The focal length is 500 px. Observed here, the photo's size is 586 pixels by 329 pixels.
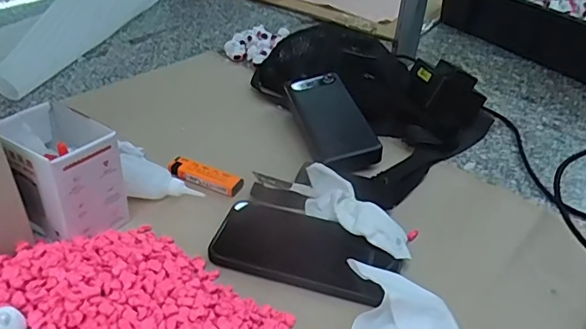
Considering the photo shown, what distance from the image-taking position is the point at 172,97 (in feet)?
2.244

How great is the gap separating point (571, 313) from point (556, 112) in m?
0.373

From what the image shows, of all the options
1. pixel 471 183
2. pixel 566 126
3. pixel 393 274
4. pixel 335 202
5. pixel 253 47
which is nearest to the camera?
pixel 393 274

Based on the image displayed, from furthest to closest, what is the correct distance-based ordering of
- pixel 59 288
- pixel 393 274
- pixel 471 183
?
pixel 471 183, pixel 393 274, pixel 59 288

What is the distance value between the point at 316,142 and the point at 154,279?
269mm

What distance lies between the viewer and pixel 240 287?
0.427 m

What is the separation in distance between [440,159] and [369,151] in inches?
3.74

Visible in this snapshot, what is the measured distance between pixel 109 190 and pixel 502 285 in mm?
363

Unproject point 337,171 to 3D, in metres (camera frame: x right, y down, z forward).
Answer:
(0.045, 0.007, 0.511)

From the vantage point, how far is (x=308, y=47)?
0.680 m

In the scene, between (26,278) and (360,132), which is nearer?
(26,278)

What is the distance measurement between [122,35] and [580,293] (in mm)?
744

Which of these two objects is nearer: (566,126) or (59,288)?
(59,288)

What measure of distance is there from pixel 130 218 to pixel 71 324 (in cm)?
14.8

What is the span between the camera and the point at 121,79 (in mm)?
711

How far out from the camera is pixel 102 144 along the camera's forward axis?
0.412m

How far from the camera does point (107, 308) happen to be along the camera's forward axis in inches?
13.65

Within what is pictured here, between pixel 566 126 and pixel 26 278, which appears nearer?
pixel 26 278

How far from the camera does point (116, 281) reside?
1.195ft

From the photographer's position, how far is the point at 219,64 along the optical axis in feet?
2.525

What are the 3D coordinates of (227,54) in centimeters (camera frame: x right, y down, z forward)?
(-10.3, -17.3, 79.1)

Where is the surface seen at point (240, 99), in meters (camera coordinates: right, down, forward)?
(-0.071, -0.089, 0.682)

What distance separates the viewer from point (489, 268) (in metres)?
0.470
